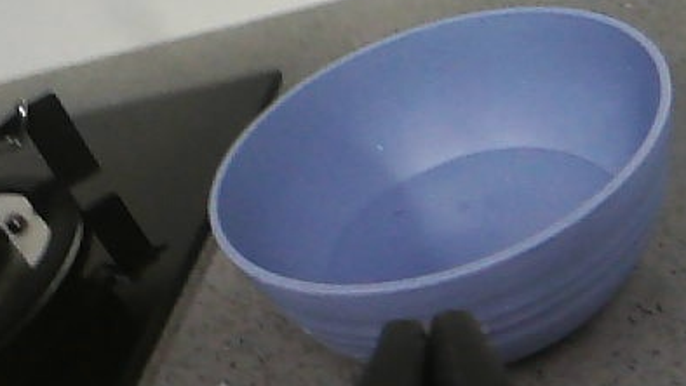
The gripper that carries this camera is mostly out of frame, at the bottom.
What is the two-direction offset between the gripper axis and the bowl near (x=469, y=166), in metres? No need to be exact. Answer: right: 0.02 metres, down: 0.06 metres
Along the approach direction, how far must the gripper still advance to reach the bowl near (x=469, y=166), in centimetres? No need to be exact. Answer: 22 centimetres
